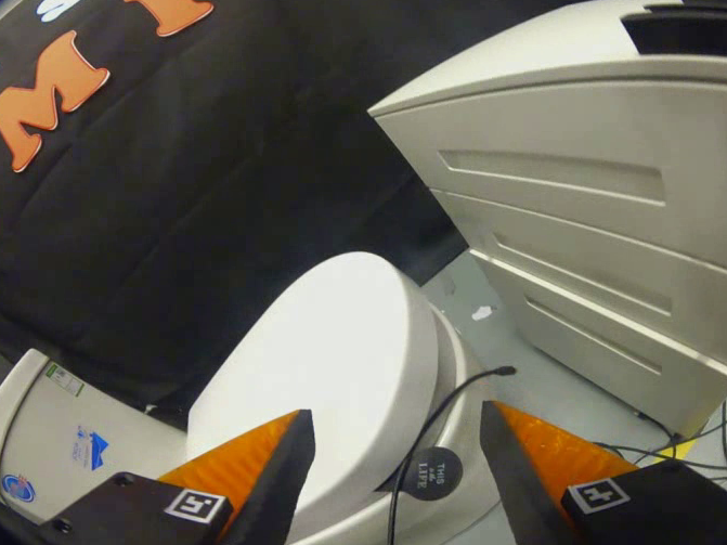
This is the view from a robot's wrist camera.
Compare the surface at (452, 174) with the white cabinet at (623, 207): which one is closer to the camera?
Options: the surface at (452, 174) | the white cabinet at (623, 207)
the white cabinet at (623, 207)
What distance separates the surface at (534, 165) from the camera?
Options: 0.230 metres | 0.107 metres | 0.493 metres
0.230 metres
Along the viewing direction, how far away is the surface at (226, 397)?
Options: 1.173 metres | 2.018 metres | 0.681 metres | 0.396 metres
0.396 metres
